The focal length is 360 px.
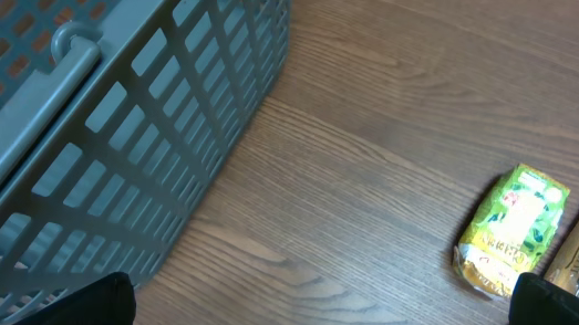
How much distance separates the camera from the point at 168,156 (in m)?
0.273

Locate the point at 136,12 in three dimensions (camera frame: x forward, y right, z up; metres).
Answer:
(0.167, -0.068, 0.067)

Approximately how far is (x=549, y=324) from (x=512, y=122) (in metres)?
0.414

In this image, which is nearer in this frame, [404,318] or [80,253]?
[80,253]

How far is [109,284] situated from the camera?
0.292ft

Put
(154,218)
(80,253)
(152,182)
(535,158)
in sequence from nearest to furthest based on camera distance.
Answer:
(80,253) < (152,182) < (154,218) < (535,158)

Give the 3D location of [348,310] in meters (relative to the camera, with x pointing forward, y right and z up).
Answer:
(0.354, 0.059, -0.148)

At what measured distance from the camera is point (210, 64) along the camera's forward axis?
0.861 ft

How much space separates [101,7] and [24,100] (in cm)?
37.5

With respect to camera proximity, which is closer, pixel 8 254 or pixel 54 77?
pixel 54 77

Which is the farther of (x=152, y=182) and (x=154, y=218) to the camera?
(x=154, y=218)

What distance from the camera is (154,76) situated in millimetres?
215

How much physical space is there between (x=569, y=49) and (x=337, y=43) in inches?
12.13

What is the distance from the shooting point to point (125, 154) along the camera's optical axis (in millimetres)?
225

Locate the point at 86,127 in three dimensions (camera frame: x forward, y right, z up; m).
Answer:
(0.181, -0.098, 0.017)

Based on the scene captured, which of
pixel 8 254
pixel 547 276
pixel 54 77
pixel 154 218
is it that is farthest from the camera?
pixel 547 276

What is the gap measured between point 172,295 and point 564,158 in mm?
462

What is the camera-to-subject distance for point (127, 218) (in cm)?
26.1

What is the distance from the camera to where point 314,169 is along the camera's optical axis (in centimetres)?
41.1

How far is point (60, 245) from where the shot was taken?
20.3 centimetres

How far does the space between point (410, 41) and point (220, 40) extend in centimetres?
30.6

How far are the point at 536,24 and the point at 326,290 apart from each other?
1.471ft

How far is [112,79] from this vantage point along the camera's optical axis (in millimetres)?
165
